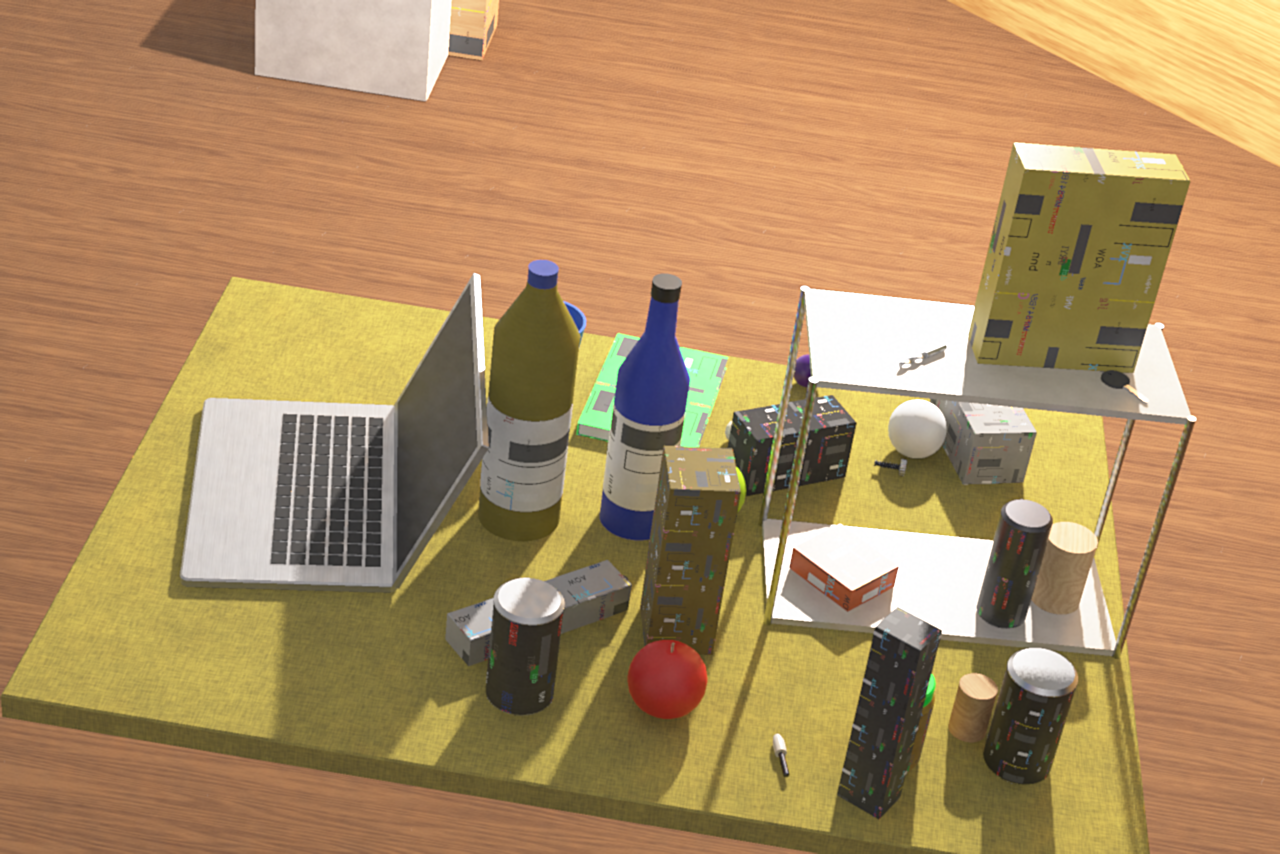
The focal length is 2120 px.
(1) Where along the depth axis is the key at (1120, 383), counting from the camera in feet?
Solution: 6.7 feet
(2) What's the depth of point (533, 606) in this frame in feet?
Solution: 6.5 feet
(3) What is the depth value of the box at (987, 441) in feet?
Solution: 7.8 feet
